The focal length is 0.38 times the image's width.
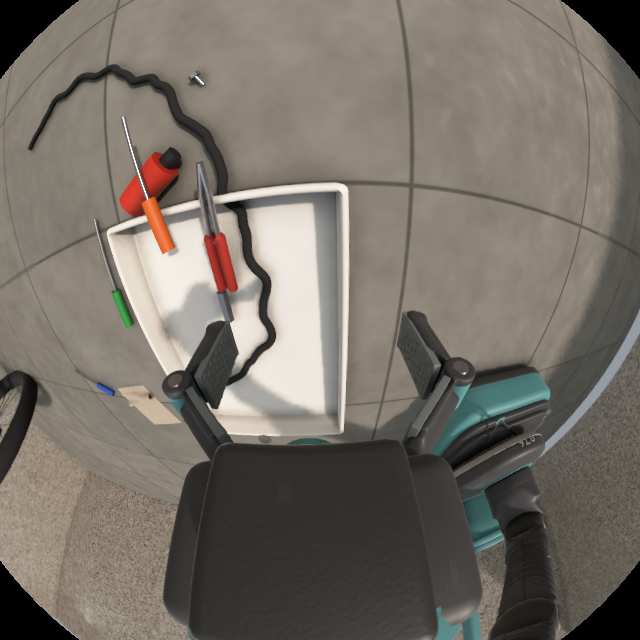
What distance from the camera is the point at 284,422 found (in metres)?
0.592

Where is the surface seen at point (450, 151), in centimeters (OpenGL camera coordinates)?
(20.8, 26.9, -27.9)

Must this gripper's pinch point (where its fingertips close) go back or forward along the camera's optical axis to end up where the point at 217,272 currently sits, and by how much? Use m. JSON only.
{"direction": "forward", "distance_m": 0.210}

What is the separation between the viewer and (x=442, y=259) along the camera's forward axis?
388 mm

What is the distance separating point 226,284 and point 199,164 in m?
0.212

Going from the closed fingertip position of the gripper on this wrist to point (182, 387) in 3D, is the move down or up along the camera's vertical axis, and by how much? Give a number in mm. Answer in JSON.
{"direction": "down", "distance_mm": 21}

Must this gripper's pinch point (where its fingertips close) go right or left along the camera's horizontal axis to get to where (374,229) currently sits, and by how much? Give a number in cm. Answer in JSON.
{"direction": "right", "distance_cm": 8.9}

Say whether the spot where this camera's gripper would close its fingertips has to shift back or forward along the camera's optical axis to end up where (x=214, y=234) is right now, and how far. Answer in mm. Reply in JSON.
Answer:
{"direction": "forward", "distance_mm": 157}

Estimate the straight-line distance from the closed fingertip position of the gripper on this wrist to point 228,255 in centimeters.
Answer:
25.2

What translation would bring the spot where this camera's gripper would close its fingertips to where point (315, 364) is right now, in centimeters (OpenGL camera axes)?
(-0.7, -8.7, -36.9)

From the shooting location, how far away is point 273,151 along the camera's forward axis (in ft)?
0.939

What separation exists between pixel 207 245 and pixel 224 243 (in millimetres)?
25

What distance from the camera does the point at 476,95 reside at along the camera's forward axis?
21.2 centimetres

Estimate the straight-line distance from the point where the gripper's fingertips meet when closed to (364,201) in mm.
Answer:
282

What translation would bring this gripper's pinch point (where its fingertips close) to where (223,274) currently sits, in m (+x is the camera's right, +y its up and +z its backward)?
(-0.153, 0.080, -0.225)

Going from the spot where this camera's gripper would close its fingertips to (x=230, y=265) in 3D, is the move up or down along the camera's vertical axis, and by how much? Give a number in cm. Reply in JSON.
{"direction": "up", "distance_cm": 9.0}

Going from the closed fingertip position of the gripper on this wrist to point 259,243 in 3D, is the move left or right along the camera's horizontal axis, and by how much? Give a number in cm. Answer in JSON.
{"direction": "left", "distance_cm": 9.3}

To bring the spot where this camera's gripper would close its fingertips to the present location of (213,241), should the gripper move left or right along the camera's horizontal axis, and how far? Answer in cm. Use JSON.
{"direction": "left", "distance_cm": 14.4}

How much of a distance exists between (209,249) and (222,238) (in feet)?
0.091

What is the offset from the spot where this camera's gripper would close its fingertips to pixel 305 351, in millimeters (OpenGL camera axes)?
(-27, -56, -348)
